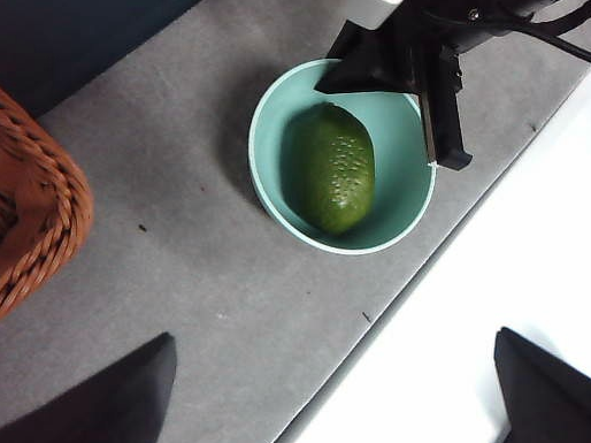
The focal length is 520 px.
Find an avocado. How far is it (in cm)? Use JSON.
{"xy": [335, 167], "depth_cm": 31.7}
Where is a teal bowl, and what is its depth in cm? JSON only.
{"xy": [258, 154], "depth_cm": 31.6}
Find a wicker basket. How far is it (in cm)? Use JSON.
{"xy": [18, 207], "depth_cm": 27.8}
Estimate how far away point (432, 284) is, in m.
0.387
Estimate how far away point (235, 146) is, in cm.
34.8
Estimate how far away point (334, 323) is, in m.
0.356
